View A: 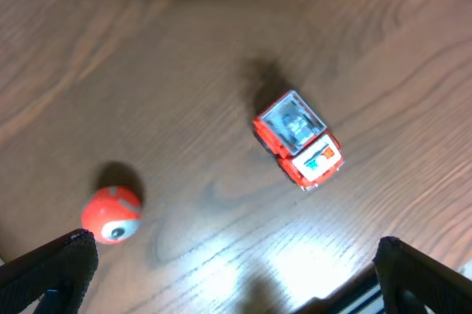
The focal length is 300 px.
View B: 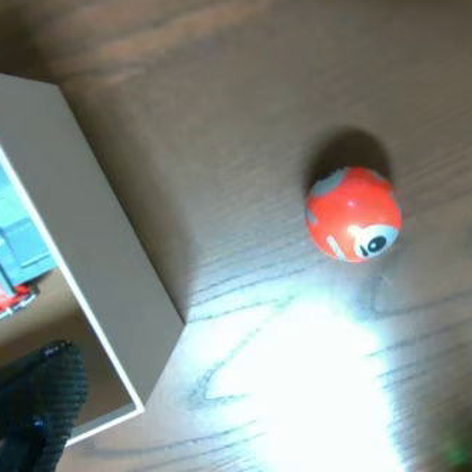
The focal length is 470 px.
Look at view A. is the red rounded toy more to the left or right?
left
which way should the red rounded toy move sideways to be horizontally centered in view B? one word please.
left
